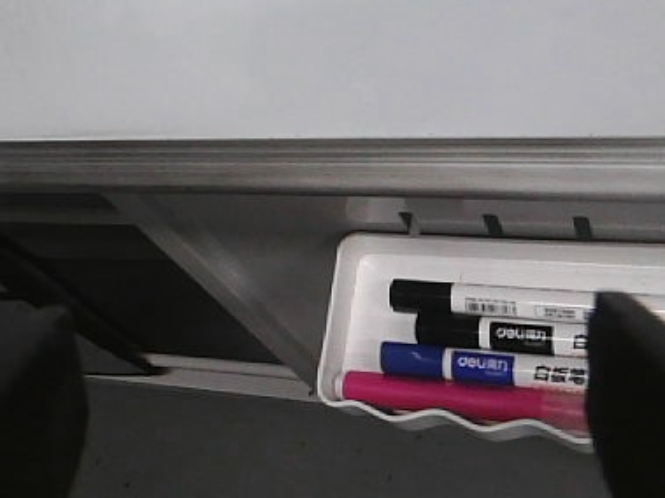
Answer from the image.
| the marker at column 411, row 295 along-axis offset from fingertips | 274mm |
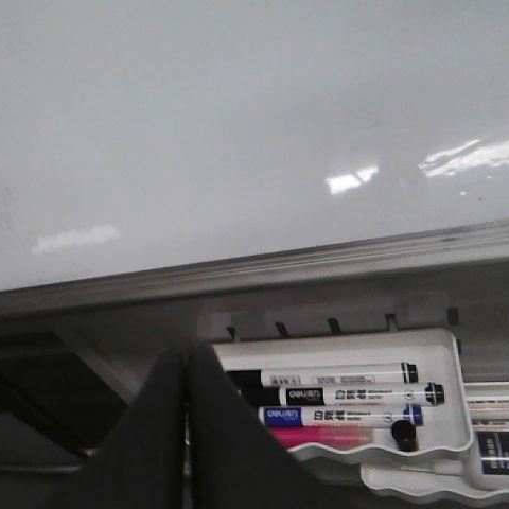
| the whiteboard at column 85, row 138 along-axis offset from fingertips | 222mm |
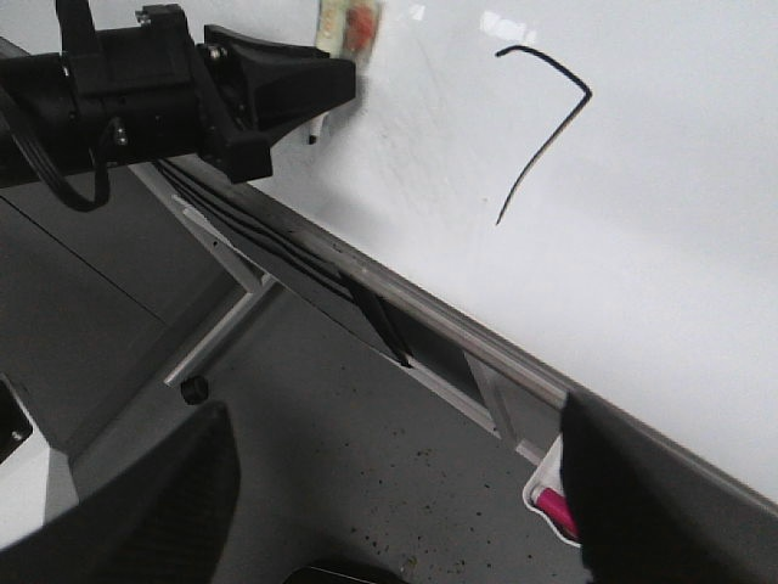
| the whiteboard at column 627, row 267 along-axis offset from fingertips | 154mm |
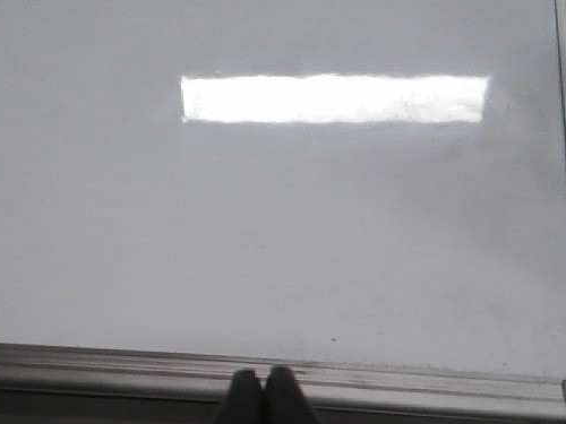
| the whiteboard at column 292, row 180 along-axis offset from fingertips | 187mm |
